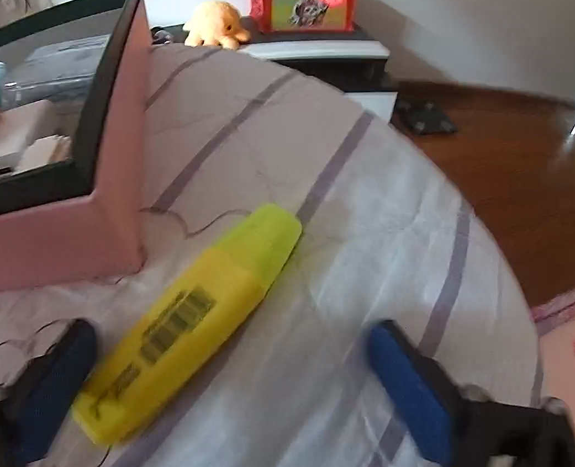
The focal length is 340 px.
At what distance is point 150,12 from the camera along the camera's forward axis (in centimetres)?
94.7

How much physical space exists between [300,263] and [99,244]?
74 millimetres

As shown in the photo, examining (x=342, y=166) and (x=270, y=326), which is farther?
(x=342, y=166)

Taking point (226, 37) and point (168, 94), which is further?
point (226, 37)

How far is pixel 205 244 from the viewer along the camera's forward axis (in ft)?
0.435

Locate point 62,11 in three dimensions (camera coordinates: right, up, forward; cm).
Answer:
(-17.9, 19.0, 19.3)

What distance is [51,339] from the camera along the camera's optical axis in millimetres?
103

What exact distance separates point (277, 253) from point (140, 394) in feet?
0.225

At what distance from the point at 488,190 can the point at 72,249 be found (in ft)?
4.673

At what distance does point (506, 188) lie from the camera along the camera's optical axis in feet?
3.999

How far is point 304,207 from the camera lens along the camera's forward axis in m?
0.145

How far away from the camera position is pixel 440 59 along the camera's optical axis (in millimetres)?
1403

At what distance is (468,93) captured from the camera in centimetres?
160.2

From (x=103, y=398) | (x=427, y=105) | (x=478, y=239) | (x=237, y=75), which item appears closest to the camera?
(x=103, y=398)

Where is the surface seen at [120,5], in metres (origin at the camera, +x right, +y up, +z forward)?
(-0.130, 0.191, 0.210)

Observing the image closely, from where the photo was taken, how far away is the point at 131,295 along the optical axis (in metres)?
0.118

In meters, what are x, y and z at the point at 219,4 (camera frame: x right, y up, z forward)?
(-0.169, 0.658, 0.801)

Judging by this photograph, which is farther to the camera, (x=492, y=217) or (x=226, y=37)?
(x=492, y=217)

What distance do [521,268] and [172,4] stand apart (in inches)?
60.30

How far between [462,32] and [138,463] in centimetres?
184.0

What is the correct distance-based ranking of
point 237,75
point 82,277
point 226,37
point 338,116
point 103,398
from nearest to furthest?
point 103,398 → point 82,277 → point 338,116 → point 237,75 → point 226,37

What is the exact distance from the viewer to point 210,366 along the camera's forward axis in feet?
0.344

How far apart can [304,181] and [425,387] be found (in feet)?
0.337
